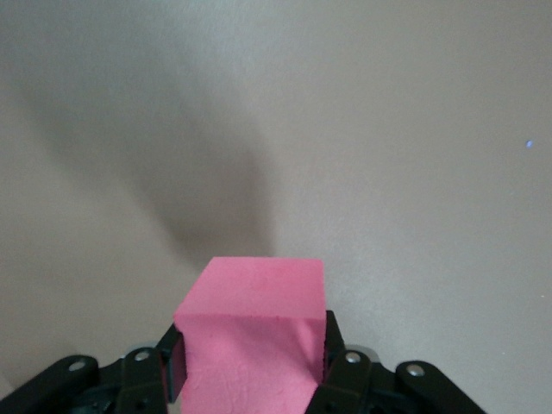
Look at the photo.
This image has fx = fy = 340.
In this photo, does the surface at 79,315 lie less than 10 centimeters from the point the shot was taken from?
No
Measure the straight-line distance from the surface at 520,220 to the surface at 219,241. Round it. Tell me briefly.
Roughly 24 centimeters in a straight line.
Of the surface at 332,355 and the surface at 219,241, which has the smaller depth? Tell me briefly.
The surface at 332,355, by the look of it.
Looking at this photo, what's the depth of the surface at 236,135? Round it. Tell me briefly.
24 centimeters or so.
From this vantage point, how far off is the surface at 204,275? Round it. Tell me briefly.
Around 16 centimeters.
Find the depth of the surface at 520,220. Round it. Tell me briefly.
The camera is 27 centimeters from the surface at 520,220.
